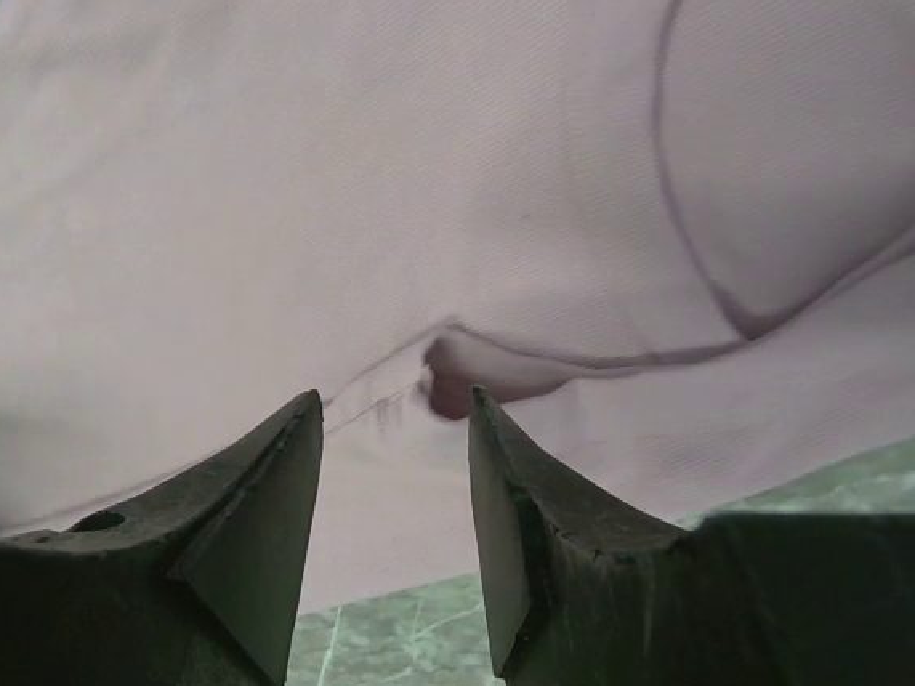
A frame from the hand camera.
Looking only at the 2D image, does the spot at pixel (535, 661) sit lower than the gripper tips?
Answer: Yes.
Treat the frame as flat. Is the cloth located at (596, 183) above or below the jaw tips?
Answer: In the frame, the cloth located at (596, 183) is above the jaw tips.
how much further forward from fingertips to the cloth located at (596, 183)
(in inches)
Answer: It's 3.0 inches.
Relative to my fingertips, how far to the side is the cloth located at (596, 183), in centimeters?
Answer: Probably 6.0 centimeters to the right.
